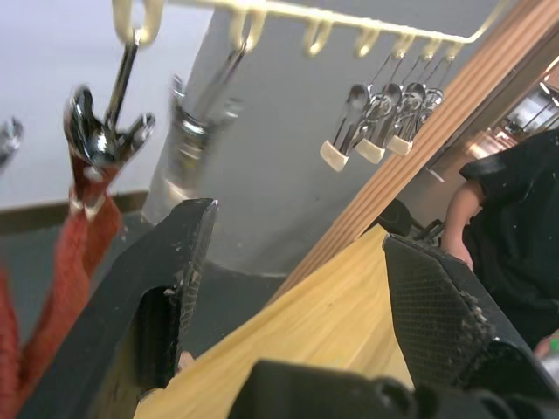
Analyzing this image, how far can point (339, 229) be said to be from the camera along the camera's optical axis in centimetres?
61.0

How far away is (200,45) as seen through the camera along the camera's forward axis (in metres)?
0.818

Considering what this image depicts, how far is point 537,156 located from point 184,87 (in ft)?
2.900

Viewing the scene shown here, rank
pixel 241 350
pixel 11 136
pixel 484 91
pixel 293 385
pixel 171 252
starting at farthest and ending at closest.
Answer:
pixel 11 136 > pixel 484 91 > pixel 241 350 > pixel 171 252 > pixel 293 385

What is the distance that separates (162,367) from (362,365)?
0.337 meters

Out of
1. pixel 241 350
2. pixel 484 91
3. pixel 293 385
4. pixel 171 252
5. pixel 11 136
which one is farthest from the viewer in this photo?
pixel 11 136

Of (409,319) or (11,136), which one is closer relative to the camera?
(409,319)

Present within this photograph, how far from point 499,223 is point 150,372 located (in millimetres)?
985

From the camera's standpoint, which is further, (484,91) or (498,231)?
(498,231)

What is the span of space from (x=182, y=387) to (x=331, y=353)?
0.156 metres

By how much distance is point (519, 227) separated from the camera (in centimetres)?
83.5

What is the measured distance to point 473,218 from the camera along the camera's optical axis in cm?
90.6

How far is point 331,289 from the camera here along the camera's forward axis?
1.394 feet

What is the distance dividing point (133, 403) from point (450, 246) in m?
0.964

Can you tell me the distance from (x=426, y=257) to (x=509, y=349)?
0.027 m

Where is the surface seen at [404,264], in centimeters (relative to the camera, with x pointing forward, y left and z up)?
(9.1, -3.3, -1.5)

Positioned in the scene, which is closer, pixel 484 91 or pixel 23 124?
pixel 484 91

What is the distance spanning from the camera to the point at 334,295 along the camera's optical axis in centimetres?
42.0

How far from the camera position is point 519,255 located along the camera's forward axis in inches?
32.70

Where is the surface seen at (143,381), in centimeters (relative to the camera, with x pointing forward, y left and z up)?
(6.5, 2.6, -3.3)

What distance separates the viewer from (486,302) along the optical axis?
0.068 m

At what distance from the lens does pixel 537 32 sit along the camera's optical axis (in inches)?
16.02

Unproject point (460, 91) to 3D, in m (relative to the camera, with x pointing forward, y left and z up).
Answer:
(0.464, -0.249, 0.162)
